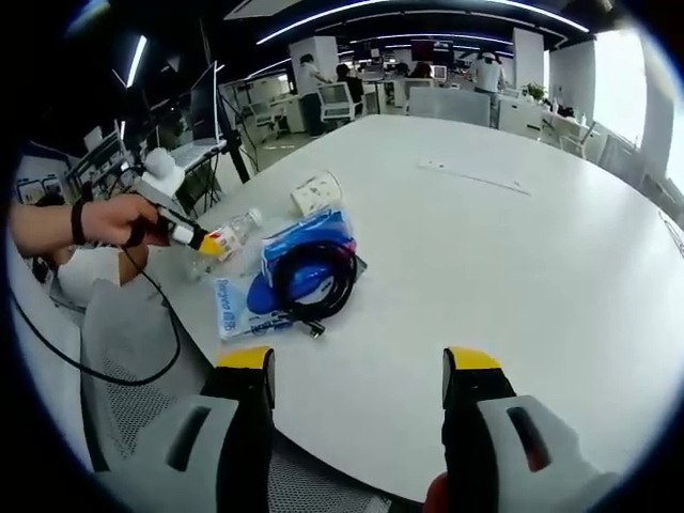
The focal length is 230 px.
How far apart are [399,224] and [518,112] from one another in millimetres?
3113

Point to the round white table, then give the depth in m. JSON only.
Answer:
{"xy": [514, 257], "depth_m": 0.278}

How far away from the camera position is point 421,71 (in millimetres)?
2082

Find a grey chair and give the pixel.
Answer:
(138, 363)

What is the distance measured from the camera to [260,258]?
35.3 centimetres

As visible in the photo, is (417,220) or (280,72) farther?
(280,72)

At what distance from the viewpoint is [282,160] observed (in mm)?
686

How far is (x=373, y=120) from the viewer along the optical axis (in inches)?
37.59

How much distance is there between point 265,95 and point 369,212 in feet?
17.216

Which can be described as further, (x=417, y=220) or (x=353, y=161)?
(x=353, y=161)

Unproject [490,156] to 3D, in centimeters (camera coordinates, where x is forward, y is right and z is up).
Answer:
(53.8, 40.7, 27.7)

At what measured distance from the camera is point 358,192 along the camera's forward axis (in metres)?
0.456

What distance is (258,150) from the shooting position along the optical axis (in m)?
3.576

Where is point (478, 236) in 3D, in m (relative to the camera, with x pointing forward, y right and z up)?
(0.321, 0.200, 0.021)

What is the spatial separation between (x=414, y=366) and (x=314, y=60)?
411.3 cm

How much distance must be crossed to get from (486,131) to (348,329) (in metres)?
0.951

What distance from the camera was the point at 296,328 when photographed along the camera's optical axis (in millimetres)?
255

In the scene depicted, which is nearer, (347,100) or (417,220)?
(417,220)

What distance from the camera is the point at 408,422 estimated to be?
0.530ft
